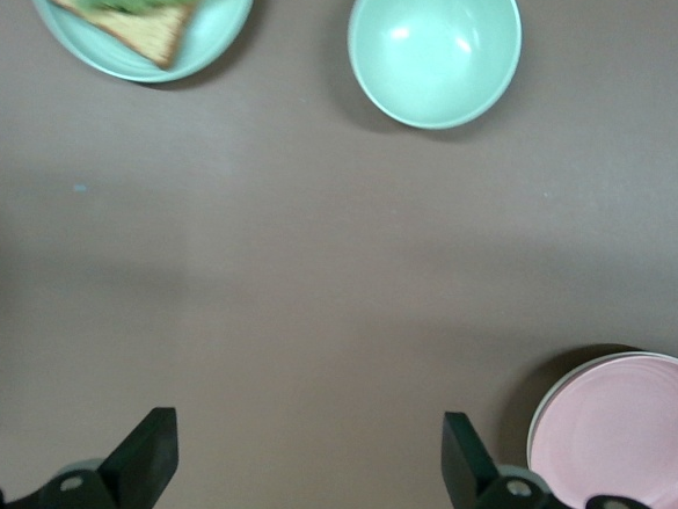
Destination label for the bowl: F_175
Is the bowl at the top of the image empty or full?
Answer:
Empty
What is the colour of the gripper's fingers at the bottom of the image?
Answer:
Black
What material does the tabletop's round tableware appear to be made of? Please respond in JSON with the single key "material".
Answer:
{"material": "plastic"}
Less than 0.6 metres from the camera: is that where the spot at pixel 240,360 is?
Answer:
yes
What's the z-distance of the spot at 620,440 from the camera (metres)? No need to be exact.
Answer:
0.44
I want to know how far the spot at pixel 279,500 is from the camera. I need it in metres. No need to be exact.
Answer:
0.49
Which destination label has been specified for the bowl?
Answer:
F_175
